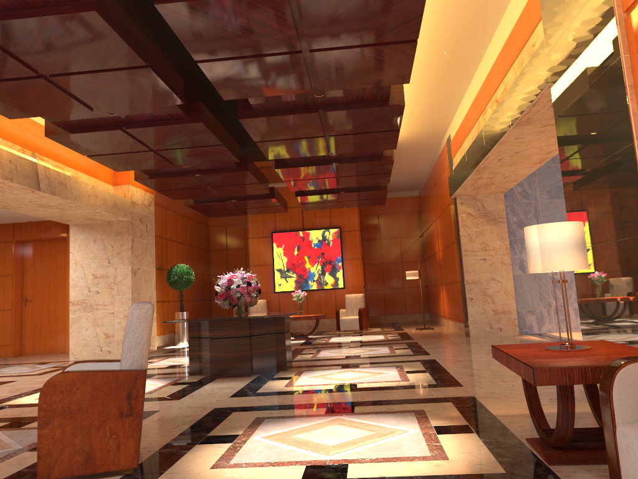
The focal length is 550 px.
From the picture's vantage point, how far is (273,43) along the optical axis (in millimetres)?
5142

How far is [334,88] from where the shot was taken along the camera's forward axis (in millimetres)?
6327

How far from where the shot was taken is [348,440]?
3.58 m

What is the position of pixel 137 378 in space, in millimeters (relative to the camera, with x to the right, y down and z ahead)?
(-1042, 922, 3169)

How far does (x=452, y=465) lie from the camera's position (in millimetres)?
2930

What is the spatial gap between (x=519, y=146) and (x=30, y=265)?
37.4ft

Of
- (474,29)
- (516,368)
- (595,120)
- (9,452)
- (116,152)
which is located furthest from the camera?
(116,152)

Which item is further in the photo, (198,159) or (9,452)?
(198,159)

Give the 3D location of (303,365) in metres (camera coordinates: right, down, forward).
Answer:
(-0.21, 2.08, 7.77)

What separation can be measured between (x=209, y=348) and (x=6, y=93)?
3725 millimetres

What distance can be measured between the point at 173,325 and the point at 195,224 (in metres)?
3.65

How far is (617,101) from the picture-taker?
377 cm

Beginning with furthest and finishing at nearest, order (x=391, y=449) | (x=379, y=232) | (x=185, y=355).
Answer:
(x=379, y=232), (x=185, y=355), (x=391, y=449)

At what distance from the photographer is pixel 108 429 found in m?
3.09

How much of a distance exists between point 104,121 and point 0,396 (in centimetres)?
357

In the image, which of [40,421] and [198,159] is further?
[198,159]

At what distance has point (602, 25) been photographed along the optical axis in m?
3.91

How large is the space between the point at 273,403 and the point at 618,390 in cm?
340

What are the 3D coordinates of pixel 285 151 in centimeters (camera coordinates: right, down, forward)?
(-54, -106, 887)

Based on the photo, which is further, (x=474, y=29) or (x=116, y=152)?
(x=116, y=152)

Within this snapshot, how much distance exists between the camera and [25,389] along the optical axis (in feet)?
23.0

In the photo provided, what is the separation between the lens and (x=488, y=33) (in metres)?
7.17

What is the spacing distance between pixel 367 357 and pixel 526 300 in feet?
13.3
